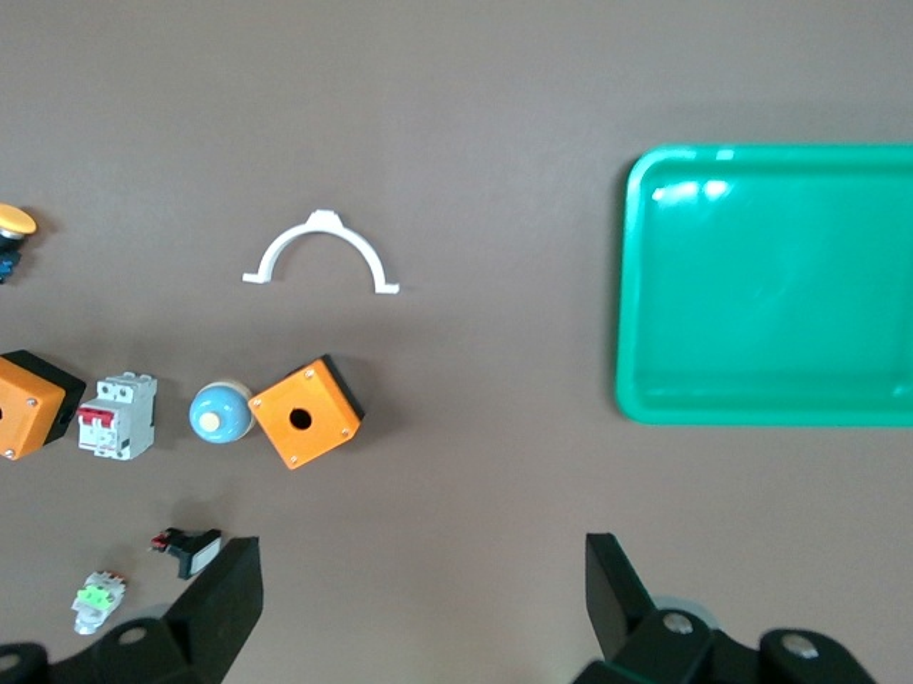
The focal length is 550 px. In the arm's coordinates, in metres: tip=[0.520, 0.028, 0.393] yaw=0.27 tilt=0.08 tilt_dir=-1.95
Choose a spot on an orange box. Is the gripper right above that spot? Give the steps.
Orange box: pixel (308, 413)
Going straight down, the gripper lands at: (463, 333)
Offset right in the picture ≈ -0.145 m
Offset up in the picture ≈ -0.068 m
Picture right, in the arm's axes = (cos(yaw), sin(yaw)) = (cos(0.27), sin(0.27)) = (0.964, 0.267)
Picture up, in the arm's axes = (-sin(yaw), cos(yaw)) = (-0.267, 0.964)
Move = offset right × picture right + offset up × picture up = -0.145 × (0.964, 0.267) + (-0.068) × (-0.267, 0.964) = (-0.122, -0.104) m
Target = tip + move = (0.520, 0.028) + (-0.122, -0.104) = (0.398, -0.076) m
Distance to move = √((-0.122)² + (-0.104)²) = 0.160 m
Lined up (within 0.02 m)? 0.160 ≥ 0.02, so no
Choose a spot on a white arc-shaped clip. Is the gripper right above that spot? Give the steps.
White arc-shaped clip: pixel (321, 221)
Going straight down, the gripper lands at: (463, 333)
Offset right in the picture ≈ -0.133 m
Offset up in the picture ≈ 0.112 m
Picture right, in the arm's axes = (cos(yaw), sin(yaw)) = (cos(0.27), sin(0.27)) = (0.964, 0.267)
Picture up, in the arm's axes = (-sin(yaw), cos(yaw)) = (-0.267, 0.964)
Move = offset right × picture right + offset up × picture up = -0.133 × (0.964, 0.267) + 0.112 × (-0.267, 0.964) = (-0.158, 0.072) m
Target = tip + move = (0.520, 0.028) + (-0.158, 0.072) = (0.362, 0.100) m
Distance to move = √((-0.158)² + 0.072²) = 0.174 m
Lined up (within 0.02 m)? 0.174 ≥ 0.02, so no
